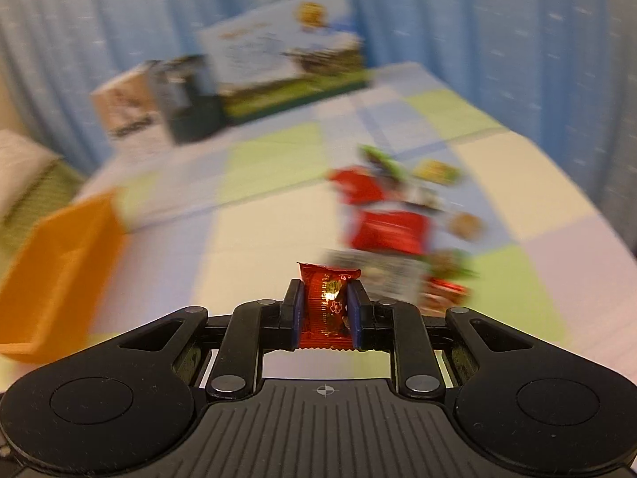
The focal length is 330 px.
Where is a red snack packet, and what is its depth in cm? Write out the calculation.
Position in the image: (383, 230)
Endpoints: (358, 228), (426, 234)
Apparent size = √((426 − 358)² + (234 − 228)²) = 68 px
True size ≈ 5.6 cm
Distance from the camera = focal length × true size ÷ apparent size = 330 × 5.6 ÷ 68 = 27.2 cm
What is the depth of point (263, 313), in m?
0.094
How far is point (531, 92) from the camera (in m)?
0.672
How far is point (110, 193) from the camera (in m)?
0.395
